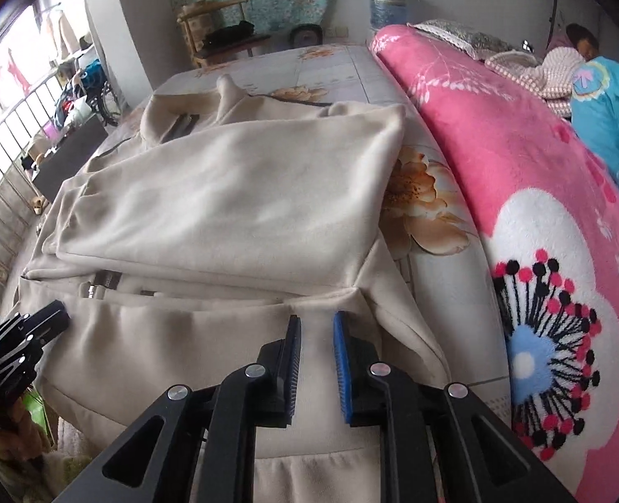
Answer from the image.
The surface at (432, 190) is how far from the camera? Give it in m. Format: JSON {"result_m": 0.173}
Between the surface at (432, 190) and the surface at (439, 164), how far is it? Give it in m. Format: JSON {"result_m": 0.041}
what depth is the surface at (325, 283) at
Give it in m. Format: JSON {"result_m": 0.136}
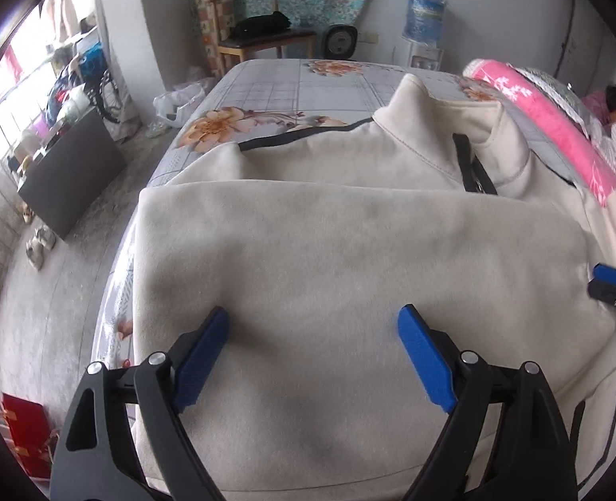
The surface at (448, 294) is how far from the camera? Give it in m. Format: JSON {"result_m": 0.117}
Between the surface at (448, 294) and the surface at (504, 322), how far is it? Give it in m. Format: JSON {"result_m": 0.044}
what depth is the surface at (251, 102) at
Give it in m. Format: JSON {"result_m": 0.252}
